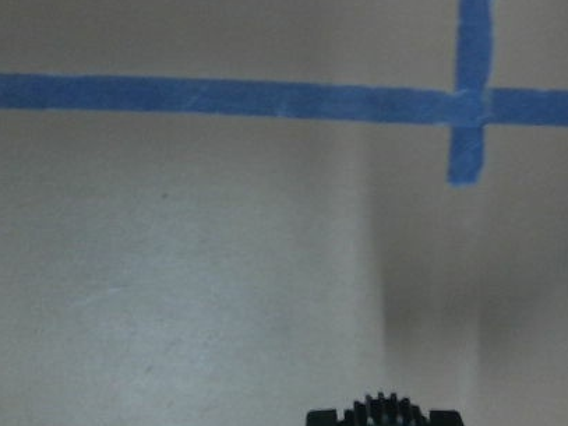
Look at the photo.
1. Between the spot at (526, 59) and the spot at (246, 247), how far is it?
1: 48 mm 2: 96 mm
2
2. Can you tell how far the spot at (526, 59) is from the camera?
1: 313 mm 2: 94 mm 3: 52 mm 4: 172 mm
4
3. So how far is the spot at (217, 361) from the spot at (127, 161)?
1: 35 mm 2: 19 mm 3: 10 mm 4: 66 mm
4
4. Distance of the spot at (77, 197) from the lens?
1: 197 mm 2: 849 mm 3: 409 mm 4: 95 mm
1
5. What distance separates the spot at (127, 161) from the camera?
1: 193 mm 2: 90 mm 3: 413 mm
1
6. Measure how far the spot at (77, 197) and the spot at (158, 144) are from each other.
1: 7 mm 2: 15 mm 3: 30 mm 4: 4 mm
3
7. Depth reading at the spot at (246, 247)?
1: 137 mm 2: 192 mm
2
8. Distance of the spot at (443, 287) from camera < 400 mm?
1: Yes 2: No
1
